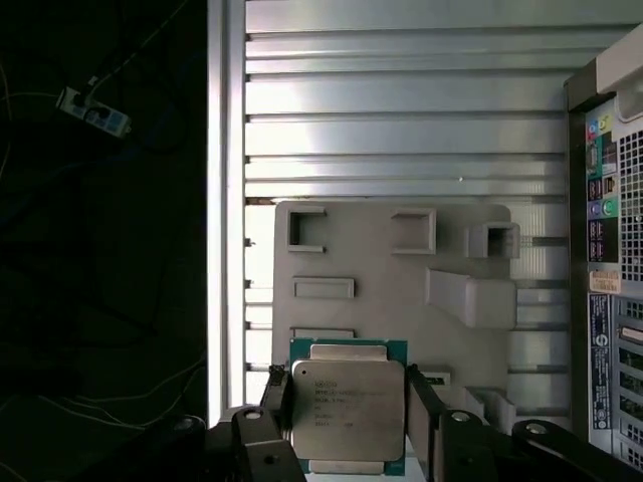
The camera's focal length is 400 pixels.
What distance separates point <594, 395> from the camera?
Its depth is about 35 centimetres.
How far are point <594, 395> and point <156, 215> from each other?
I'd say 117 centimetres.
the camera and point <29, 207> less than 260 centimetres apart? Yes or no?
yes
